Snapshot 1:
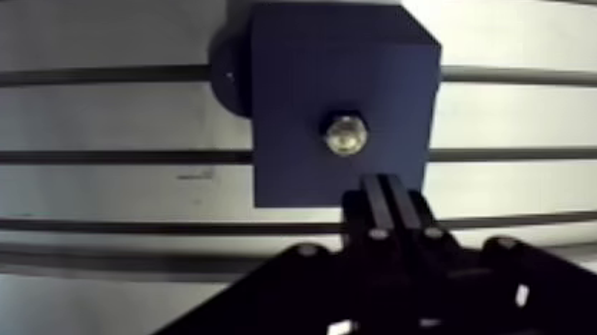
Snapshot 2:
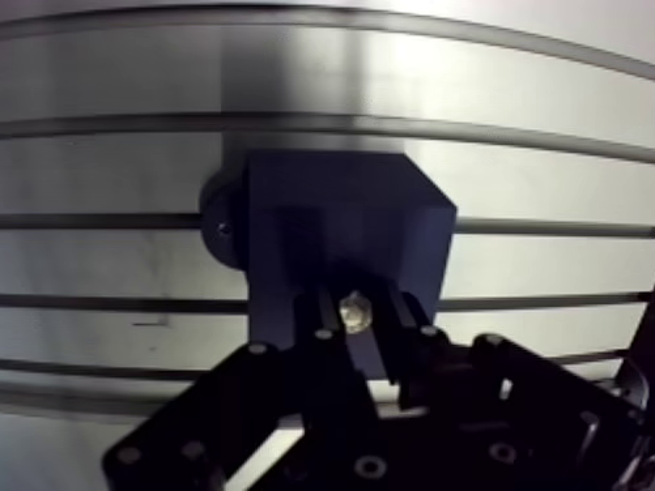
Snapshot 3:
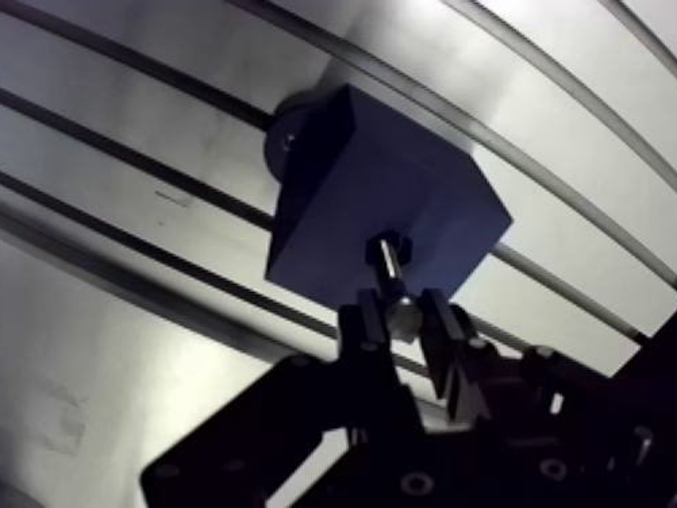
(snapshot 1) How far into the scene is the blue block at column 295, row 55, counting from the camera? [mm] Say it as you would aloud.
two hundred six millimetres

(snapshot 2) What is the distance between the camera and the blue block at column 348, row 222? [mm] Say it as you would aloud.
one hundred seventy-five millimetres

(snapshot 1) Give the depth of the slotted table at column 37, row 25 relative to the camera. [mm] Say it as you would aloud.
two hundred fifty-nine millimetres

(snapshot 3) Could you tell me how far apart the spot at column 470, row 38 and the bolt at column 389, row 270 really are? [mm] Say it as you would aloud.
one hundred twenty-four millimetres

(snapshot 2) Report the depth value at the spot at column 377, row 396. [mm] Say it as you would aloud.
three hundred seven millimetres

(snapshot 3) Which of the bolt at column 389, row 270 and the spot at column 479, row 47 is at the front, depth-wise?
the bolt at column 389, row 270

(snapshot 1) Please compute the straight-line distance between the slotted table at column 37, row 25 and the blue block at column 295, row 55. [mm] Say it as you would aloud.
one hundred forty-nine millimetres

